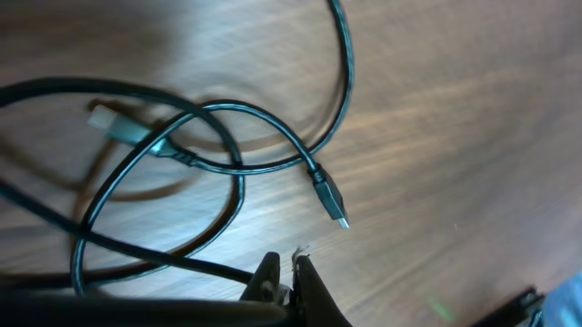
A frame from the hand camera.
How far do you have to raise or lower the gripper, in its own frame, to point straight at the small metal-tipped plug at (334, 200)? 1 in down
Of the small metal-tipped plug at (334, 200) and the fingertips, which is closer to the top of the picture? the small metal-tipped plug at (334, 200)
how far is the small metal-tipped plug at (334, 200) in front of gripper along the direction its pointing 3 in
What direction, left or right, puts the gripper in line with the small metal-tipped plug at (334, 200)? right
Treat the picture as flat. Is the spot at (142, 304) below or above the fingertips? below
